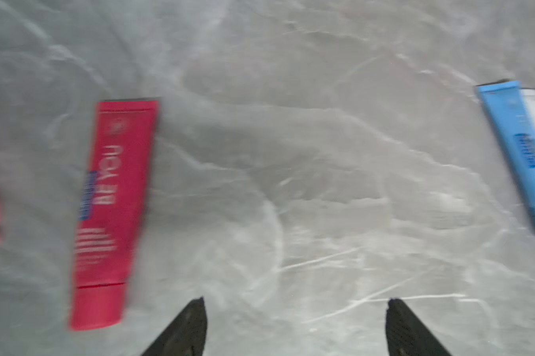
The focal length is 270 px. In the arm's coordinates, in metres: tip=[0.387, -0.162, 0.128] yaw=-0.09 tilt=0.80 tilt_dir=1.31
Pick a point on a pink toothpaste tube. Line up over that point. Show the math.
Pink toothpaste tube: pixel (119, 158)
Where the gripper would land: (278, 282)
Error right in the image ≈ -0.117 m
Error up in the image ≈ 0.081 m
Image right, in the arm's axes = (cos(yaw), sin(yaw)) = (cos(-0.09), sin(-0.09)) = (0.996, -0.090)
Image up, in the arm's axes = (-sin(yaw), cos(yaw)) = (0.090, 0.996)
Move = error right × image right + error up × image up = -0.117 × (0.996, -0.090) + 0.081 × (0.090, 0.996) = (-0.109, 0.091) m
Target = tip + move = (0.387, -0.162) + (-0.109, 0.091) = (0.278, -0.071) m
Distance to move = √((-0.109)² + 0.091²) = 0.142 m
Already lined up (within 0.02 m)? 0.142 ≥ 0.02, so no
